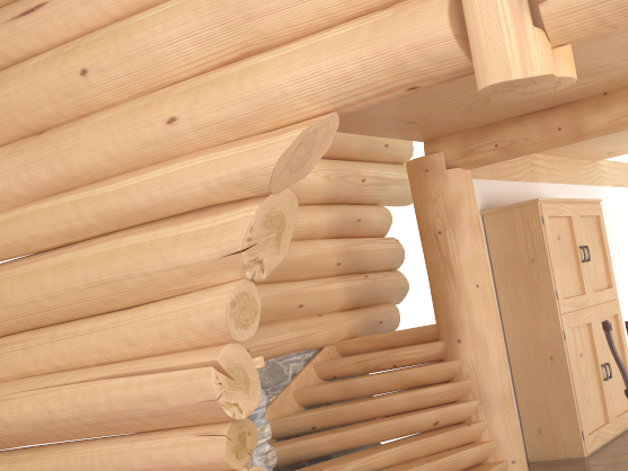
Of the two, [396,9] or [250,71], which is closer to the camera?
[396,9]

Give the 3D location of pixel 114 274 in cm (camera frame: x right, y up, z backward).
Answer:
(-123, -25, -630)

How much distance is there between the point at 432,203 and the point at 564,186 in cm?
336

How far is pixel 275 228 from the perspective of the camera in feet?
19.6

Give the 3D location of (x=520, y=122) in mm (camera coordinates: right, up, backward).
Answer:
(1707, 937, -8250)

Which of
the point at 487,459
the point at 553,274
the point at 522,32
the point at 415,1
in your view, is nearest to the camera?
the point at 522,32

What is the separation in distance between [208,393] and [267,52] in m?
1.96

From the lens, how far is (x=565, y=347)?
29.3 ft

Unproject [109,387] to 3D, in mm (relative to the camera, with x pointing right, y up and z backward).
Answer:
(-1246, -932, -6199)

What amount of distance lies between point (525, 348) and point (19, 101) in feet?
16.3

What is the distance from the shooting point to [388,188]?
34.1 ft

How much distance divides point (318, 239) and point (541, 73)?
4866mm

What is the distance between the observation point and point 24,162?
662 cm

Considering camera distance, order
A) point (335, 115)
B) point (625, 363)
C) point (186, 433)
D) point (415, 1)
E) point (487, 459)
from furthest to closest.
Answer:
point (625, 363) → point (487, 459) → point (186, 433) → point (335, 115) → point (415, 1)

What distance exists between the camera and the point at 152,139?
603 centimetres

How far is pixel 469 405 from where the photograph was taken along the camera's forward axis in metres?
8.41

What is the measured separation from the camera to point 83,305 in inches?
258

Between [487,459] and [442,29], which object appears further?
[487,459]

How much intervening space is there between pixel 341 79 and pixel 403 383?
3.93 m

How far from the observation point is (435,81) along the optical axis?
5.16 metres

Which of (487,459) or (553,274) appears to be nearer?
(487,459)

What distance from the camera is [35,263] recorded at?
6752 millimetres

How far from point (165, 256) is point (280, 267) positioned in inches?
103
